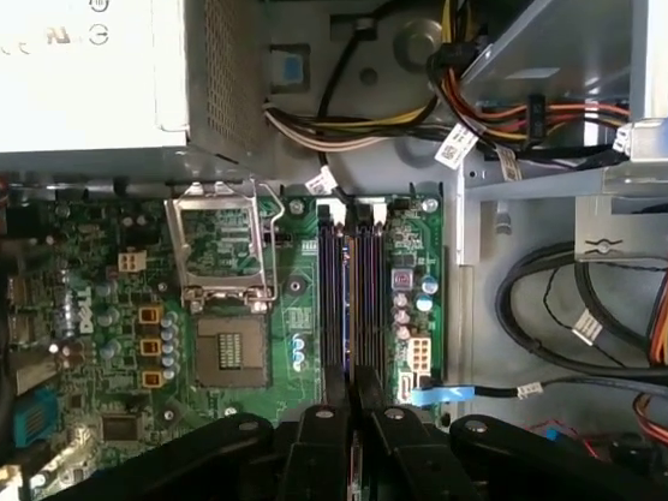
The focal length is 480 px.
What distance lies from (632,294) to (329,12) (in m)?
0.229

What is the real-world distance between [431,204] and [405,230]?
0.019 m

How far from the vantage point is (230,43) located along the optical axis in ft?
0.538

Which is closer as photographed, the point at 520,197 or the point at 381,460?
the point at 381,460

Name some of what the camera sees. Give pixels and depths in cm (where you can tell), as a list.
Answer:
- bare CPU socket (232,353): 26.5 cm
- power supply (53,54): 11.4 cm
- ram (350,317)

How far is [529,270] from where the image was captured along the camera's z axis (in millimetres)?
264

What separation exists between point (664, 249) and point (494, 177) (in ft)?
0.278

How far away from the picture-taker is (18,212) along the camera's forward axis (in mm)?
244

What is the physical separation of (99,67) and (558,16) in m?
0.125

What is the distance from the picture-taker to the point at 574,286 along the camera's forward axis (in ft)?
0.903

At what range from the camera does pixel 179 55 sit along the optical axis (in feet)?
0.374

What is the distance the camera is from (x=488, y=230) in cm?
27.1

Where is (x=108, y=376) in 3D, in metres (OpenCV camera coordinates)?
(-0.130, 0.073, 0.267)

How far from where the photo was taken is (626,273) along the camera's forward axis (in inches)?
10.42

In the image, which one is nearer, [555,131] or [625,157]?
[625,157]

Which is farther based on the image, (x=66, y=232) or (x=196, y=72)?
(x=66, y=232)

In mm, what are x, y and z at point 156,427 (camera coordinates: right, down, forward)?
(-103, 102, 270)

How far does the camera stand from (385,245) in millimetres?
256
